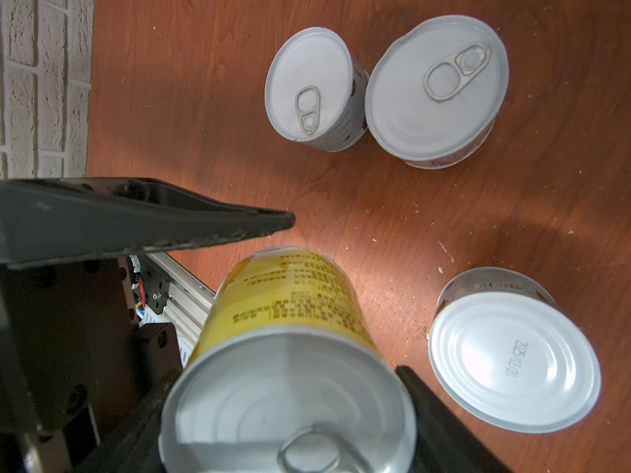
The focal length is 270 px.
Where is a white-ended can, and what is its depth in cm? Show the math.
Pixel: (512, 357)
Endpoints: (456, 401), (561, 311)
Size in pixels = sqrt((561 - 456)^2 + (401 - 311)^2) = 138 px
Actual size: about 7.5 cm
Depth = focal length * actual size / size in pixels = 270 * 7.5 / 138 = 14.7 cm
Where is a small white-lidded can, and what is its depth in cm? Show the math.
Pixel: (436, 89)
Endpoints: (376, 64), (496, 114)
Size in pixels = sqrt((496 - 376)^2 + (114 - 64)^2) = 130 px
Actual size: about 7.4 cm
Depth = focal length * actual size / size in pixels = 270 * 7.4 / 130 = 15.4 cm
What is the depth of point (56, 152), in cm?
58.3
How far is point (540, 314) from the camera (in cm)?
14.0
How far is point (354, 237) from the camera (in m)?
0.26
